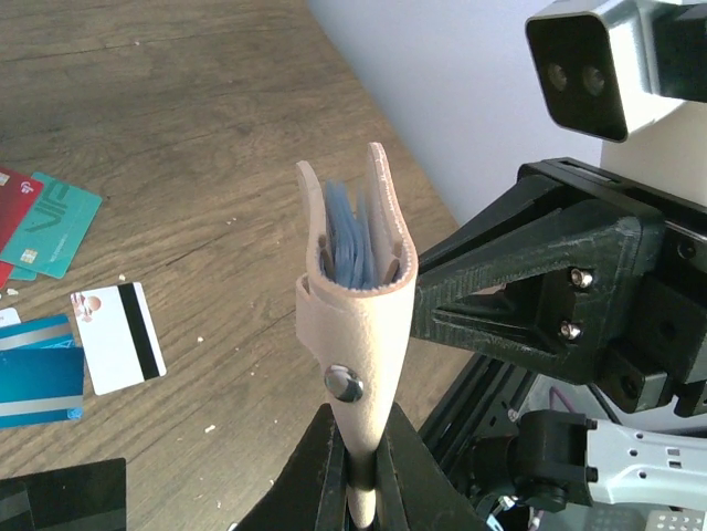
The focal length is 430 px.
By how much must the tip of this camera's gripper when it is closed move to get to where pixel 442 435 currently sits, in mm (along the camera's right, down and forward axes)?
(99, 162, 416)

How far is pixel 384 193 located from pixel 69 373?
0.342 m

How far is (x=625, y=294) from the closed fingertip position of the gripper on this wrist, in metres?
0.103

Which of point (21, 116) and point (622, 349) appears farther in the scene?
point (21, 116)

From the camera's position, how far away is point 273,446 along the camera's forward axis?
1.296 feet

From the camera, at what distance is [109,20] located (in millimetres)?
461

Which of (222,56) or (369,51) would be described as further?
(369,51)

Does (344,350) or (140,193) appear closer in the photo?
(344,350)

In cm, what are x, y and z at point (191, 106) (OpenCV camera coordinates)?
(-18.6, -18.1, 48.1)

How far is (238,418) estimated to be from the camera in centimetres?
38.6

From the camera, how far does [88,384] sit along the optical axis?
33.2cm

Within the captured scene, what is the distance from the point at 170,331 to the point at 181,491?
131 mm

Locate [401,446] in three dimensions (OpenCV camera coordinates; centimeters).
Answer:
(0.7, 2.8, 7.0)

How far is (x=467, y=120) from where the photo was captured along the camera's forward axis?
2.169ft

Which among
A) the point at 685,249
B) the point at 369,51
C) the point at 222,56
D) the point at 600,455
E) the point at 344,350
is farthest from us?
the point at 369,51

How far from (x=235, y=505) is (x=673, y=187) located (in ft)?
1.229

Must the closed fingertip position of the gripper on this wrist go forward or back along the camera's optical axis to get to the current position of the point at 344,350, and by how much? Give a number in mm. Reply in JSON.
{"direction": "back", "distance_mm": 29}

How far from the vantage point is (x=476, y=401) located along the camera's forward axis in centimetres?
55.4

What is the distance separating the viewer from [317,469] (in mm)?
63

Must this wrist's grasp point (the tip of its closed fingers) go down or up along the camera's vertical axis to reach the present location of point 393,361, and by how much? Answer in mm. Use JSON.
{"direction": "up", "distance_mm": 20}

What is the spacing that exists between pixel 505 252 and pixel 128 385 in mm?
328

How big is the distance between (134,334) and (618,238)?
0.361m

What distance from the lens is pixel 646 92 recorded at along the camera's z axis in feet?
0.405

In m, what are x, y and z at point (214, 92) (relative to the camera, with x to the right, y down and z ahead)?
(-0.169, -0.208, 0.506)

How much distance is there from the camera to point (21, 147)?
0.366 metres

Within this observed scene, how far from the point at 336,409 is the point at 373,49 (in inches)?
29.04

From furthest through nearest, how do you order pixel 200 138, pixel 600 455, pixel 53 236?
pixel 200 138
pixel 600 455
pixel 53 236
